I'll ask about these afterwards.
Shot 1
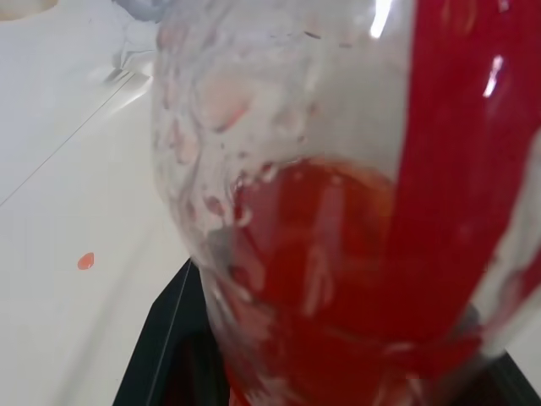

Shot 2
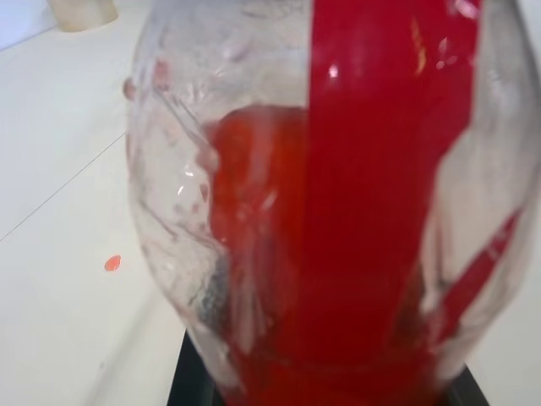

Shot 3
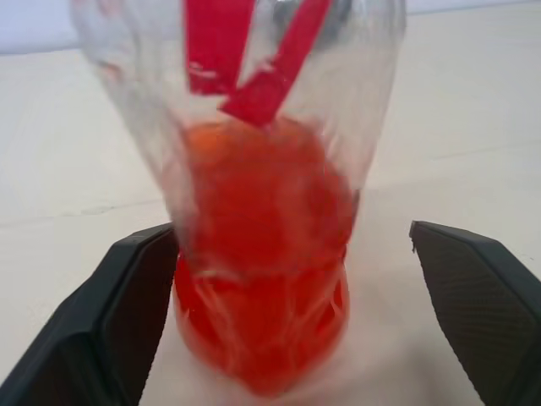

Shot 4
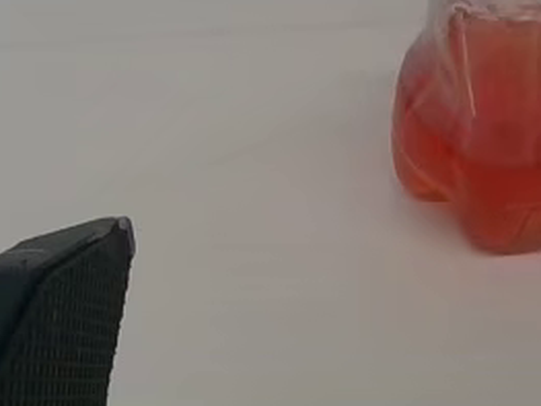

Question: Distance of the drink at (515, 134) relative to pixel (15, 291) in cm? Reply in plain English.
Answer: A string stretched from pixel (15, 291) to the drink at (515, 134) would measure 14.0 centimetres.

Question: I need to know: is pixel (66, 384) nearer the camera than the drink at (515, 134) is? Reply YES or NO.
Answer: YES

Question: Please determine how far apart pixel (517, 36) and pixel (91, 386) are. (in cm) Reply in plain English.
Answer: The direct distance between pixel (517, 36) and pixel (91, 386) works out to 12.9 centimetres.

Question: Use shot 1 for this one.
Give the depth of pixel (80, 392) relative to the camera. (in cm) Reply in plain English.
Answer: The distance from the camera to pixel (80, 392) is 14.6 centimetres.

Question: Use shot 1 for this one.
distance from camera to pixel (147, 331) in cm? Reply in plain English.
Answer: The distance from the camera to pixel (147, 331) comes out to 6.4 centimetres.

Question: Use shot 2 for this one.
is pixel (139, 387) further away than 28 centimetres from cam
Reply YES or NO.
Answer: NO

